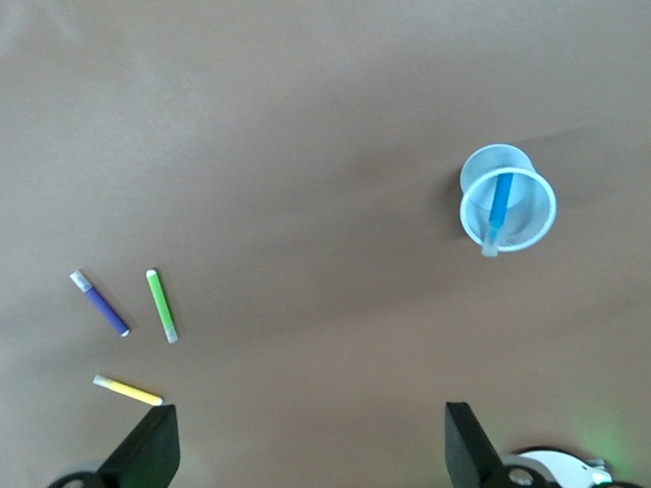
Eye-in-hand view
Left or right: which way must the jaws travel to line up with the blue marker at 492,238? right
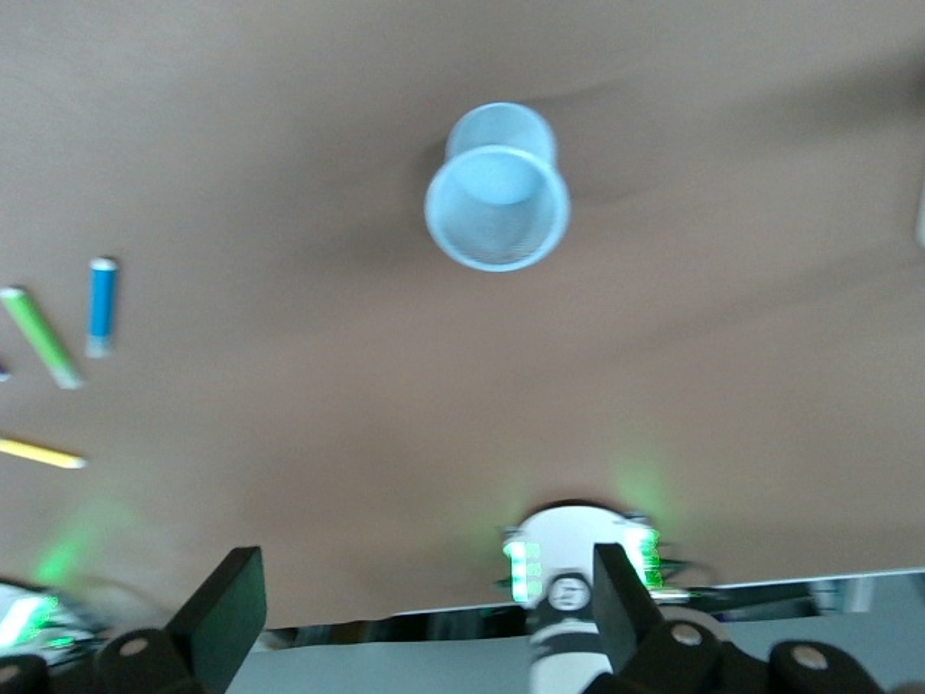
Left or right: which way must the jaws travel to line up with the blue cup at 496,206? right
